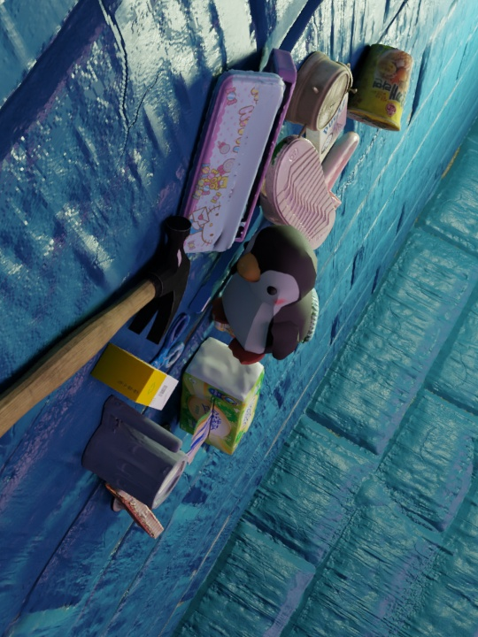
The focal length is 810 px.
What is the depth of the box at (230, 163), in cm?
85.8
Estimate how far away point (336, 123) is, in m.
1.13
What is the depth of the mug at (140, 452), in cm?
98.9
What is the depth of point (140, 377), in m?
0.90
